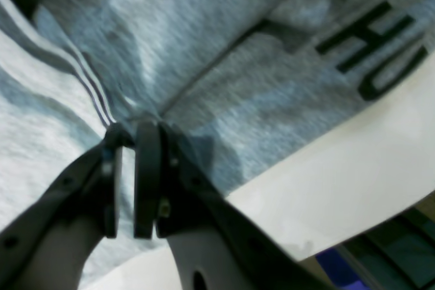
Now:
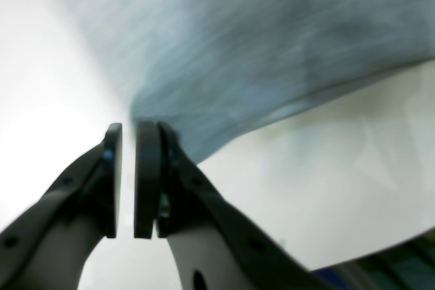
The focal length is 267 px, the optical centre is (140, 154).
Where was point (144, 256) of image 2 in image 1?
[135, 270]
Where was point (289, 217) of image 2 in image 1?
[261, 213]
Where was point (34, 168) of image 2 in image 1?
[20, 207]
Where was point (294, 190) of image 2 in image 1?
[258, 186]
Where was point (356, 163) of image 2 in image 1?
[313, 150]
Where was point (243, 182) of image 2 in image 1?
hidden
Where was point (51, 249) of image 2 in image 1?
on the gripper
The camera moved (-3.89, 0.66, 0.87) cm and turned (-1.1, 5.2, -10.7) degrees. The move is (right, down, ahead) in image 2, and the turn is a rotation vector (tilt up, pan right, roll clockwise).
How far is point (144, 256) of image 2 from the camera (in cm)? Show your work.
In image 1: (135, 270)
Lens distortion: small
Without the rotation = (135, 270) rotated by (1.1, -5.2, 10.7) degrees = (90, 260)
Shift in x = 90 - 144 = -54 px
Pixels from centre = 90 - 140 = -50 px
Depth = (focal length * move right - pixels from centre * move ahead) / shift = (267 * (-3.89) - (-50) * 0.87) / (-54) = (-1038.63 - (-43.5)) / (-54) = -995.13 / (-54) = 18.4 cm
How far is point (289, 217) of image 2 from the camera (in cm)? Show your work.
In image 1: (261, 213)
Lens distortion: small
Without the rotation = (261, 213) rotated by (1.1, -5.2, 10.7) degrees = (221, 224)
Shift in x = 221 - 289 = -68 px
Pixels from centre = 221 - 140 = 81 px
Depth = (focal length * move right - pixels from centre * move ahead) / shift = (267 * (-3.89) - 81 * 0.87) / (-68) = (-1038.63 - 70.47) / (-68) = -1109.1 / (-68) = 16.3 cm
